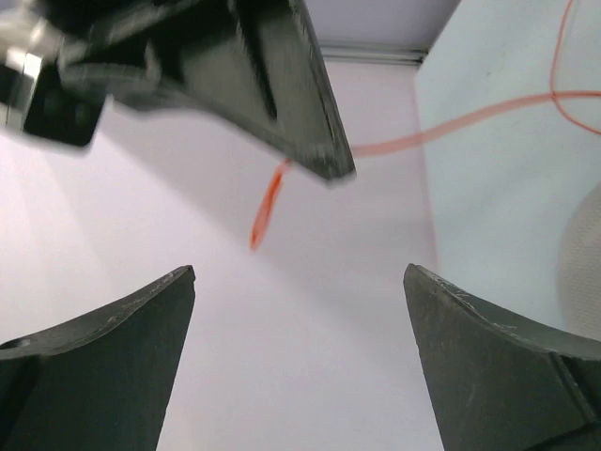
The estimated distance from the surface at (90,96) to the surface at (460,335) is 7.8 inches.
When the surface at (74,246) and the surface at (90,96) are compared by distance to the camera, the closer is the surface at (90,96).
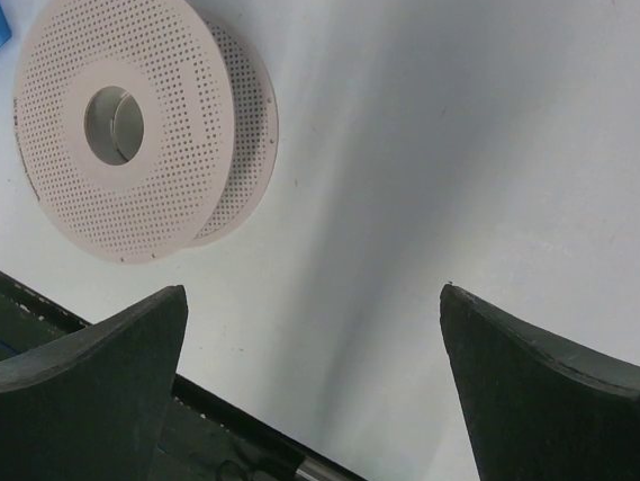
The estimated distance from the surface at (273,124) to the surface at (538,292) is 8.7 inches.
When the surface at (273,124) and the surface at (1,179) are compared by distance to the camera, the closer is the surface at (273,124).
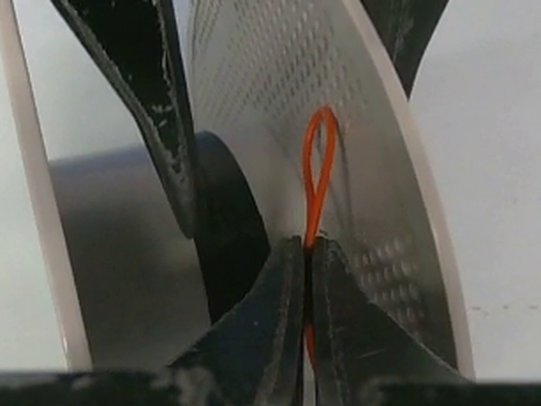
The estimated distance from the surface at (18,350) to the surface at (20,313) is 0.6 inches.
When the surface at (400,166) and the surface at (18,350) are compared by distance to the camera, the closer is the surface at (400,166).
